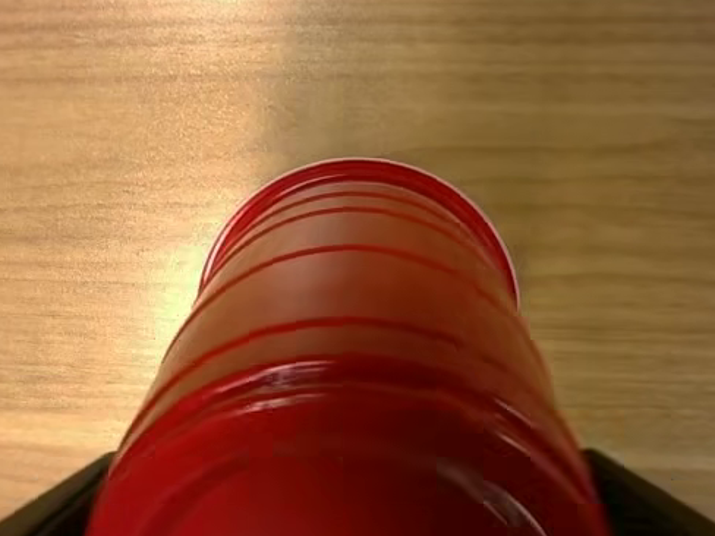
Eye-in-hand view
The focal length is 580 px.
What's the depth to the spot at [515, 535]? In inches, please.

2.3 in.

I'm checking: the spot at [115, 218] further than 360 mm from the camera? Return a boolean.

False

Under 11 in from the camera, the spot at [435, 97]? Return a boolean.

True

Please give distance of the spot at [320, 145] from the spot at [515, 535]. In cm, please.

12.0 cm.

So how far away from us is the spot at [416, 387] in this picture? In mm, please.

58 mm.

